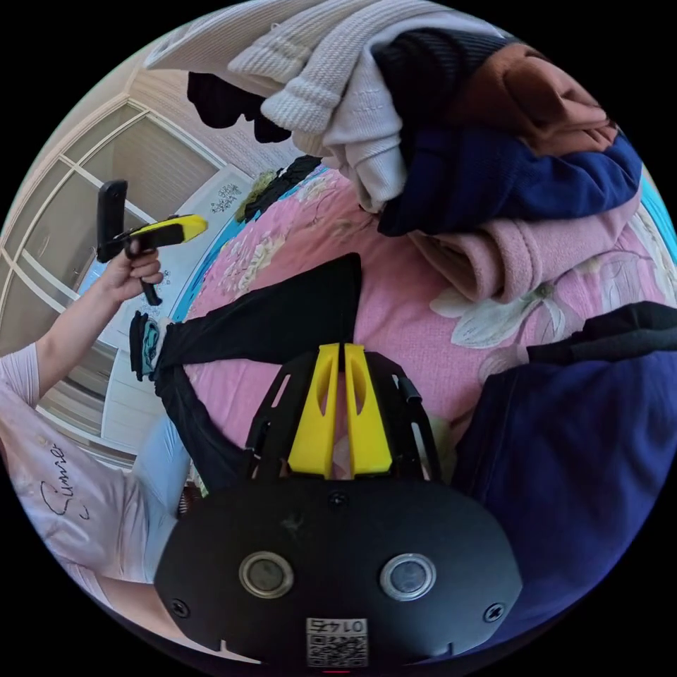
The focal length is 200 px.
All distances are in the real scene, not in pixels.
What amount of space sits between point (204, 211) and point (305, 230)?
1638 millimetres

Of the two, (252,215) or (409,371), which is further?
(252,215)

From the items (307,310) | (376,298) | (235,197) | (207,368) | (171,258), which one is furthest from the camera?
(235,197)

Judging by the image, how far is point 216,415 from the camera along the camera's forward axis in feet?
0.828

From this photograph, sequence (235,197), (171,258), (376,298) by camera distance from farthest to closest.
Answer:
1. (235,197)
2. (171,258)
3. (376,298)

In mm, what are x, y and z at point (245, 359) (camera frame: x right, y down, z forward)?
(-122, 18, 248)

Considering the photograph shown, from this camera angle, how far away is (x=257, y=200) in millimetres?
849

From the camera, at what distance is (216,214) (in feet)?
4.210

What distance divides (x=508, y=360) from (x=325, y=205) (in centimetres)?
37.3

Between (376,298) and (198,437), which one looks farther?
(198,437)

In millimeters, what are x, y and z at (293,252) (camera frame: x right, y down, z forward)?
(-72, -157, 309)

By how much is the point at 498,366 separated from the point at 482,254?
0.203 ft

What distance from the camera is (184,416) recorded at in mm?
309

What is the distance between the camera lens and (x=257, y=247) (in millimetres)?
471

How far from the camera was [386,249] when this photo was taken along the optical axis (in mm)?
182

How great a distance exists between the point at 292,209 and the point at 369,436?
535 mm

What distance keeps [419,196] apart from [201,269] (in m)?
1.645

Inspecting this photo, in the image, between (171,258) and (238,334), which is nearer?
(238,334)

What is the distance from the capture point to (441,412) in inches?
3.85

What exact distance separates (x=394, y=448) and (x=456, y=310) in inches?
3.88

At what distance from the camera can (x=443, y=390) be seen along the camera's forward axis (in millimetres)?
103

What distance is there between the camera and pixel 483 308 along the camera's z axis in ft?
0.344

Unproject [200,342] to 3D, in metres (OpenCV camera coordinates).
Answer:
(-0.295, -0.007, 0.372)
